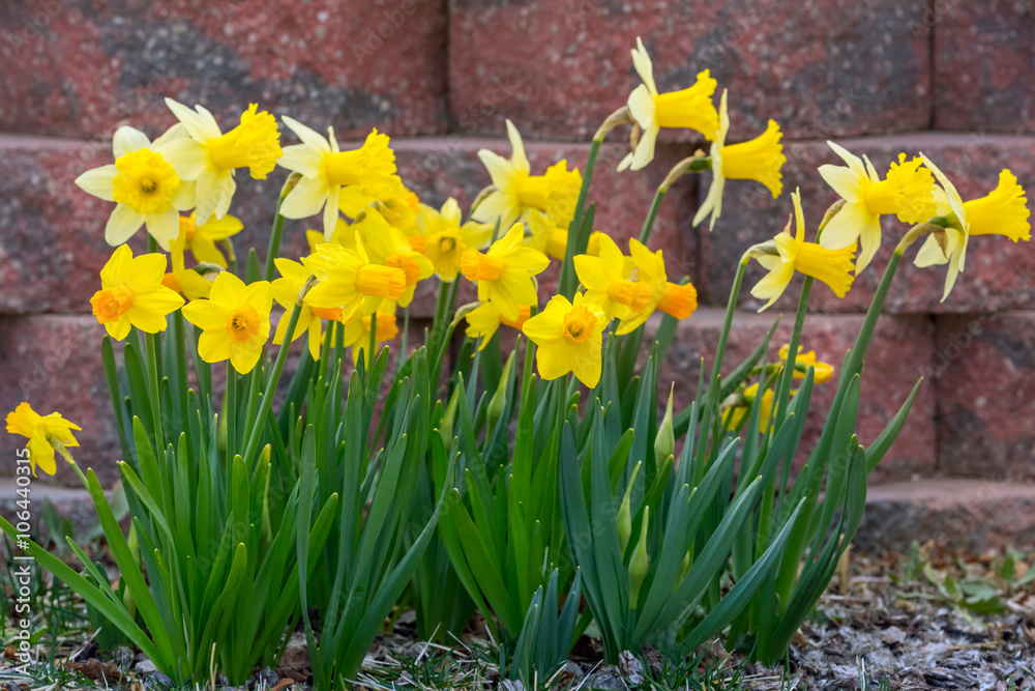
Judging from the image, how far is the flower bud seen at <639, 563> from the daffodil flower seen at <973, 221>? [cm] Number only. 28.6
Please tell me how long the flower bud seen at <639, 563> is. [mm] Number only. 61
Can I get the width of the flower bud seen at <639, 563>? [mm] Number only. 12
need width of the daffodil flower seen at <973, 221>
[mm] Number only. 78
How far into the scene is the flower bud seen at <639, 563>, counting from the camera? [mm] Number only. 818
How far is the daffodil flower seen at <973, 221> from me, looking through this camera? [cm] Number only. 83.0
